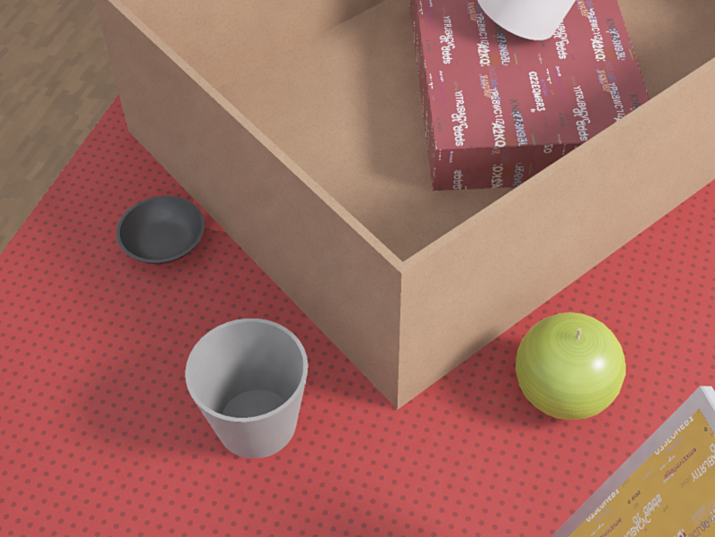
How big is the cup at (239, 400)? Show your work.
Actual size ~ 9.8 cm
Endpoints: (229, 449), (257, 319)
Size in the image = sqrt((257 - 229)**2 + (449 - 319)**2) = 133 px
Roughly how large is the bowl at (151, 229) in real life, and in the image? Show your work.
Actual size ~ 7.6 cm
Endpoints: (116, 229), (204, 229)
Size in the image = 204 - 116 = 88 px
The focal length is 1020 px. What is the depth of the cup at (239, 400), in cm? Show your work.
Depth = focal length * actual size / size in the image = 1020 * 9.8 / 133 = 75.2 cm
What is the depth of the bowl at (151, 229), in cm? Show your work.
Depth = focal length * actual size / size in the image = 1020 * 7.6 / 88 = 88.1 cm
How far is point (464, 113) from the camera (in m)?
0.908
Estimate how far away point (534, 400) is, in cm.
74.9
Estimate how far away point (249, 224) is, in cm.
83.9
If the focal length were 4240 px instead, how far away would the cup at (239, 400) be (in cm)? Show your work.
Depth = focal length * actual size / size in the image = 4240 * 9.8 / 133 = 312.4 cm
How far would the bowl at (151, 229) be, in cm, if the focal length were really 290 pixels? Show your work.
Depth = focal length * actual size / size in the image = 290 * 7.6 / 88 = 25.0 cm
